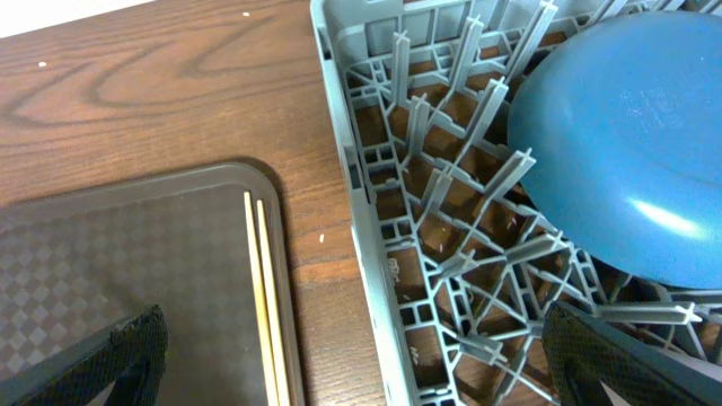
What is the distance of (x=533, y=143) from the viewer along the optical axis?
0.242 meters

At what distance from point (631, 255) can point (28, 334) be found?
1.494 ft

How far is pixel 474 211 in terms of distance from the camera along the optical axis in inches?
11.93

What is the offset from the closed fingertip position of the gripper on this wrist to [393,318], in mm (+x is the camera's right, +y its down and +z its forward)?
(20, 30, 107)

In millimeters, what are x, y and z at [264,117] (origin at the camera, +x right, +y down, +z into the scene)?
(-89, -80, 351)

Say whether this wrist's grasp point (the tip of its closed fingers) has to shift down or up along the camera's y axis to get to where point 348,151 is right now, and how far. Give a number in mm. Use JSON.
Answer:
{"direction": "up", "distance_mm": 65}

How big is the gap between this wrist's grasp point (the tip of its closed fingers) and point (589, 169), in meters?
0.190

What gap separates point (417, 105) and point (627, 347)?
196 mm

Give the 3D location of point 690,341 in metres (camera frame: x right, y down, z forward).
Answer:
(0.235, 0.099, 0.256)

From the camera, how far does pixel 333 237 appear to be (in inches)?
12.35

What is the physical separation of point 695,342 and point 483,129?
0.691ft

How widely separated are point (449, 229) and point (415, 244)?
0.035 m

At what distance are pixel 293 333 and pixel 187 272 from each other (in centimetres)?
10.6

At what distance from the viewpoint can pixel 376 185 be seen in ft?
1.018

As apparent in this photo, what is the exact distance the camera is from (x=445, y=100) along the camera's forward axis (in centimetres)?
32.5

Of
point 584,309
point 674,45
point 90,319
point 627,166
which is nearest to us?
point 627,166

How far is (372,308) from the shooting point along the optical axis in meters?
0.196

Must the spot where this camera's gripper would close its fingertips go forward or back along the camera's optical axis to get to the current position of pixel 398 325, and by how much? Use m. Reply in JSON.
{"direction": "forward", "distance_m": 0.126}

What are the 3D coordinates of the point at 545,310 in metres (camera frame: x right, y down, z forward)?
(0.139, 0.081, 0.269)

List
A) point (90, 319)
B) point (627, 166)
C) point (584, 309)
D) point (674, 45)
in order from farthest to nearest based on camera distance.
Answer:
point (90, 319) > point (584, 309) > point (674, 45) > point (627, 166)

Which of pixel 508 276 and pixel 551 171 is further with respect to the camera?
pixel 508 276

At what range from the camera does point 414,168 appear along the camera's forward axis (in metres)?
0.319

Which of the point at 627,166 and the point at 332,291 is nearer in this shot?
the point at 627,166

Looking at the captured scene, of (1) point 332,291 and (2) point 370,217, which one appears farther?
(1) point 332,291

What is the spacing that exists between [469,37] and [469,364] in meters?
0.243

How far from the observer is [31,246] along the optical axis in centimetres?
32.8

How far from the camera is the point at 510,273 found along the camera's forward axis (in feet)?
0.909
